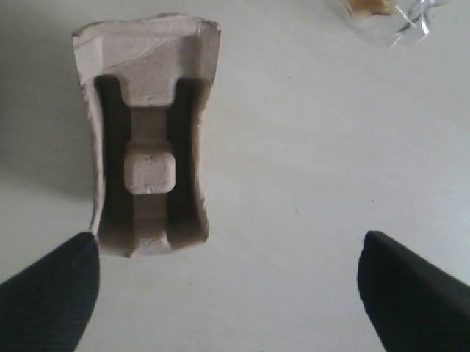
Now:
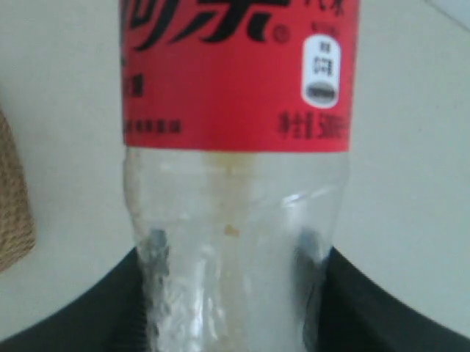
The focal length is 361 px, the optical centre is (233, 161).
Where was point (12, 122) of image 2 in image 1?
out of view
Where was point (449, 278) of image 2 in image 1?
[466, 45]
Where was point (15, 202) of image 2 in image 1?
out of view
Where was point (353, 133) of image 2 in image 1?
out of view
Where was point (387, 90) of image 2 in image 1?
out of view
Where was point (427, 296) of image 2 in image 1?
[448, 71]
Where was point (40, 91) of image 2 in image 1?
out of view
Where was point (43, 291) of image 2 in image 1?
[15, 191]
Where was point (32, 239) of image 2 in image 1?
out of view
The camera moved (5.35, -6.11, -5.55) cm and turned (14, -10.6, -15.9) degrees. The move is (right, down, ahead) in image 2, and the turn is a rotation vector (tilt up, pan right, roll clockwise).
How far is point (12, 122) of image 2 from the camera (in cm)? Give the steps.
Same point in image 1: out of view, so can't triangulate
Estimated depth ≈ 29.0 cm
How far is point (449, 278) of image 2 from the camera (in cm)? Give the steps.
Same point in image 1: (466, 45)
Lens distortion: small
Corrected for the turn = (466, 45) rotated by (-14, 10.6, 15.9) degrees = (580, 211)
Parallax in x = 580 - 449 = 131 px
Pixels from centre = 580 - 233 = 347 px
Depth = (focal length · move right - pixels from centre · move ahead) / parallax = (361 · 5.35 - 347 · (-5.55)) / 131 = (1931.35 - (-1925.85)) / 131 = 3857.2 / 131 = 29.4 cm
